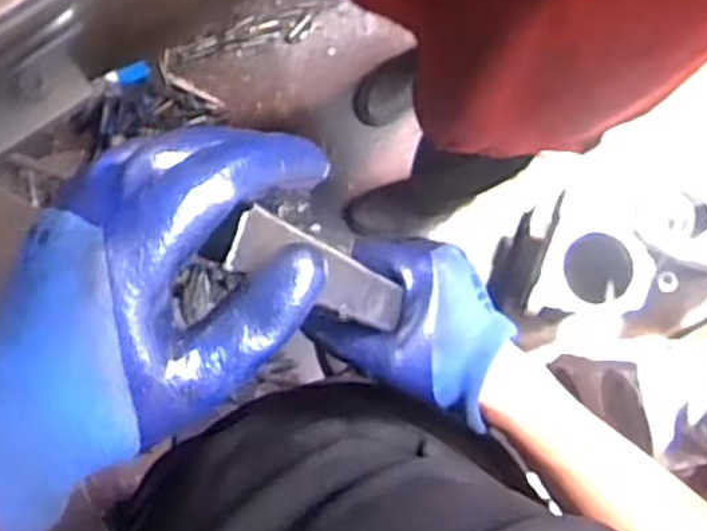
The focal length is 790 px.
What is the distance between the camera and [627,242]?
1.32 m

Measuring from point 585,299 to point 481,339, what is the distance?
930 mm

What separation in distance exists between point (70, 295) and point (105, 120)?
47.37 inches

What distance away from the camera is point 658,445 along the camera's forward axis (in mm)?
1118

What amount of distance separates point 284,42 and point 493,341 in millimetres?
1140

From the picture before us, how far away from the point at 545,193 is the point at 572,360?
0.999 feet

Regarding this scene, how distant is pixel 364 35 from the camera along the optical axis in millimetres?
1507

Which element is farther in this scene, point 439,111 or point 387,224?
point 387,224

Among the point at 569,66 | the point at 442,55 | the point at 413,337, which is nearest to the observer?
the point at 413,337

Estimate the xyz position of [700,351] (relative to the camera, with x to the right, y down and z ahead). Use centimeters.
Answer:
(48.4, 12.1, 113.5)

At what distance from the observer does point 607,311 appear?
4.460 feet

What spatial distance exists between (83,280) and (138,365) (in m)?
0.03

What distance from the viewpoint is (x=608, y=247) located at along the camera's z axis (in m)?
1.32

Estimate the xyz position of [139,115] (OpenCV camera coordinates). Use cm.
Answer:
(-37.8, -26.4, 138.3)

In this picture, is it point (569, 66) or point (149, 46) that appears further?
point (149, 46)

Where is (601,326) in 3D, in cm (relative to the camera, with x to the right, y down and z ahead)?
(41.7, 10.2, 135.6)

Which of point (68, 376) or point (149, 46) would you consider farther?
point (149, 46)

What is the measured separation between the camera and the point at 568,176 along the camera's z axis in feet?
4.61

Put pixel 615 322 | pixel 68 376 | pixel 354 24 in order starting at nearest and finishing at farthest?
pixel 68 376
pixel 615 322
pixel 354 24

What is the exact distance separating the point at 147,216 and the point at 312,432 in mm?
279

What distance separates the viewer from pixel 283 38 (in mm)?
1489

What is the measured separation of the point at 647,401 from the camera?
1121mm

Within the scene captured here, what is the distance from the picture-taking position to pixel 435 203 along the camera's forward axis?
134.3 cm
